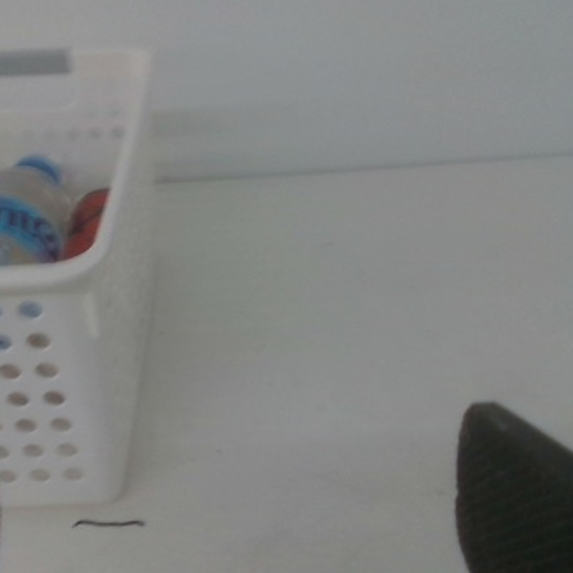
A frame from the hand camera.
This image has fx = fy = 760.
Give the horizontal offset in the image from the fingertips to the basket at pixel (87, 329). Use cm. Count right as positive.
-4.6
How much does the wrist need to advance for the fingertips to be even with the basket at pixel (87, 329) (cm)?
15.3
